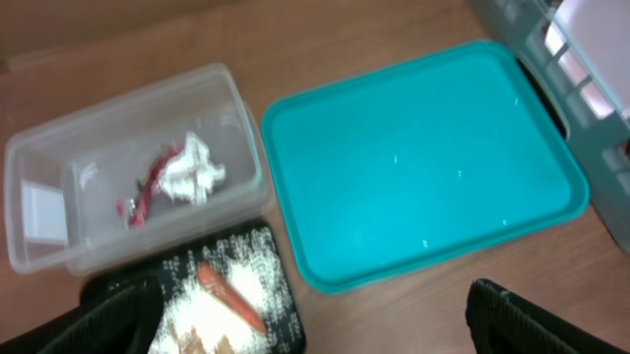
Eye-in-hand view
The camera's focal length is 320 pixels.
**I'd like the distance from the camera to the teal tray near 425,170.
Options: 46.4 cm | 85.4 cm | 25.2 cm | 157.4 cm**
46.4 cm

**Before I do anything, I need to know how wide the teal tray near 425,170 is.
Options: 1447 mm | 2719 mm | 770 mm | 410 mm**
410 mm

